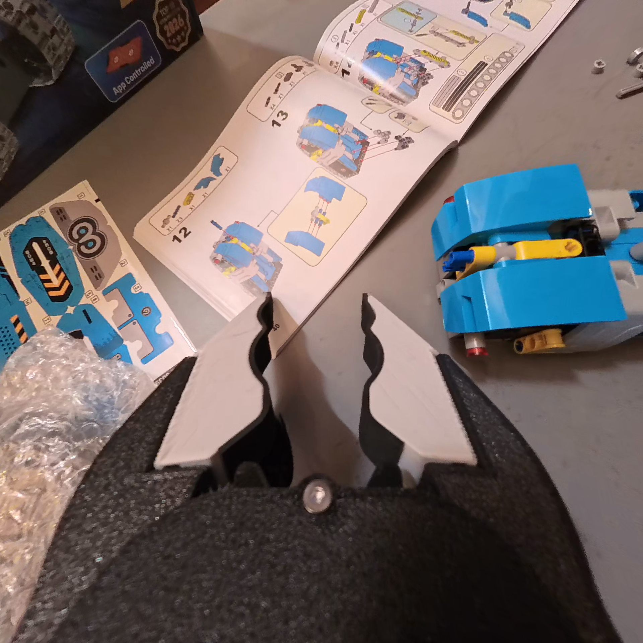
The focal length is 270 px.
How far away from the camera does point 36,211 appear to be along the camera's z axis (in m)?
0.18

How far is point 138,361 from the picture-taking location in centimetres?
15.4

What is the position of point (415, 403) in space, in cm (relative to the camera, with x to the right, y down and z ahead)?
(2.6, 2.3, 7.5)

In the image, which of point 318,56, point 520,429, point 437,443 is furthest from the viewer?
point 318,56

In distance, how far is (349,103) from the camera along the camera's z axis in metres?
0.17

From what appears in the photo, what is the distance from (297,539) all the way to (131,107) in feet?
0.96

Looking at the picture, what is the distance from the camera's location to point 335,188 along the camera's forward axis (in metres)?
0.16

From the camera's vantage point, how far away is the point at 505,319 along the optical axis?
0.10 meters

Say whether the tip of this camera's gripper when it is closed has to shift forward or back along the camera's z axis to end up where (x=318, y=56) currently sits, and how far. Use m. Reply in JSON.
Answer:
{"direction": "forward", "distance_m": 0.046}

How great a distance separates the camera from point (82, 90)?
0.18m

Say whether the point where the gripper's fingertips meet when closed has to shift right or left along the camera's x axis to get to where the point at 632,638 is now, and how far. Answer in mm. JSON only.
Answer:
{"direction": "right", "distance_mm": 129}

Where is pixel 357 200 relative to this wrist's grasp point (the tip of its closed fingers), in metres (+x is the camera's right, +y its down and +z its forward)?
(0.021, -0.057, 0.007)

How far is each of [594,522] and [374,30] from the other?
31.8 centimetres

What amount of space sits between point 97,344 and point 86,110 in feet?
0.56

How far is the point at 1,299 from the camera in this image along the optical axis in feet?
0.55

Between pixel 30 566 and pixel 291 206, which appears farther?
pixel 291 206

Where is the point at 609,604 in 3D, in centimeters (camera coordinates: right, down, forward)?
(12.3, 12.1, 11.5)

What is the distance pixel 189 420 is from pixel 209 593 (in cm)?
3.8

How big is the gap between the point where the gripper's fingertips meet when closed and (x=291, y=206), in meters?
0.06

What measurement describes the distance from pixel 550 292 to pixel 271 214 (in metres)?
0.14

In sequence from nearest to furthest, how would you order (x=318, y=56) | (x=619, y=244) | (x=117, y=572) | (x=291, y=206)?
(x=117, y=572), (x=619, y=244), (x=291, y=206), (x=318, y=56)

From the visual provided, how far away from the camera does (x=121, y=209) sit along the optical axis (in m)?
0.18

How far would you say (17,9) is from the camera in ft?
0.47

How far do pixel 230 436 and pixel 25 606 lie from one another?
3.83 inches

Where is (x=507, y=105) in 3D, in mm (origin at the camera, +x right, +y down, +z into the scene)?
(129, -149, 186)

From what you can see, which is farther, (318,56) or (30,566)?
(318,56)

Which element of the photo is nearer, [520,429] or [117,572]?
[117,572]
